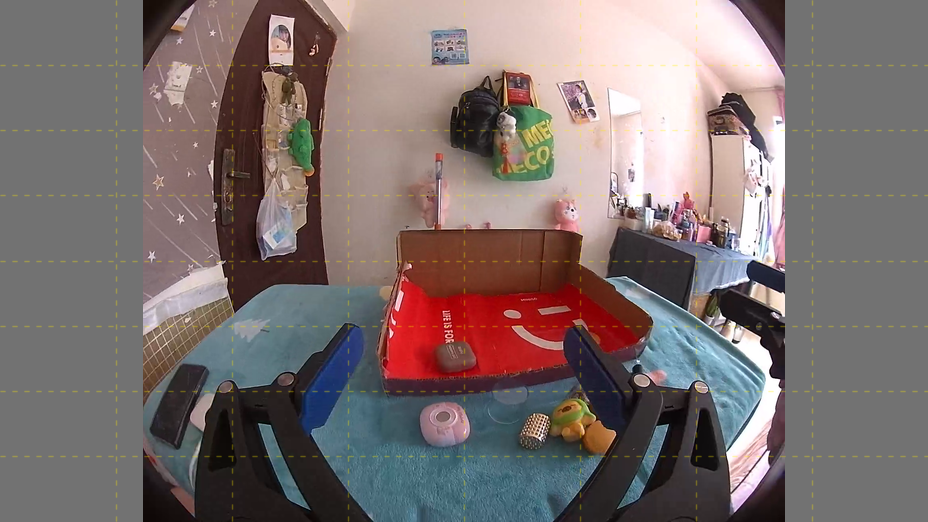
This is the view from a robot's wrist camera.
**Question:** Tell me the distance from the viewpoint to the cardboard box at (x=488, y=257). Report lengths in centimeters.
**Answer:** 47.8

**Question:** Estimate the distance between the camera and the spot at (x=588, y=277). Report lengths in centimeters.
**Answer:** 43.0

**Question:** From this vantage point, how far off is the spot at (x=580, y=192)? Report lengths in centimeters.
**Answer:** 131.3

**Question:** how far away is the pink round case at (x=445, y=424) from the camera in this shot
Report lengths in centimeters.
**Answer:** 18.7

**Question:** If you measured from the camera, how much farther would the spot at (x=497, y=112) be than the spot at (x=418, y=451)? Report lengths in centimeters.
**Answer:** 81.6

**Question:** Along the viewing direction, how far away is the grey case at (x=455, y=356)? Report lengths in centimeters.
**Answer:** 29.0

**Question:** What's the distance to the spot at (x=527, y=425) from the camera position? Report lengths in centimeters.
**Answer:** 18.8

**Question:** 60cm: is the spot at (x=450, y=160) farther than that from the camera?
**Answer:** Yes.

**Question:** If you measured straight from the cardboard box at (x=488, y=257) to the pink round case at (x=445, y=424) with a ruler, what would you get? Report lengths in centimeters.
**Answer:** 33.4

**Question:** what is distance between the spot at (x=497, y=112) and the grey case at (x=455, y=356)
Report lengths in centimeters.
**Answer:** 106.3

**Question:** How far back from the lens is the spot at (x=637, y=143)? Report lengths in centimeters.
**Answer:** 122.6

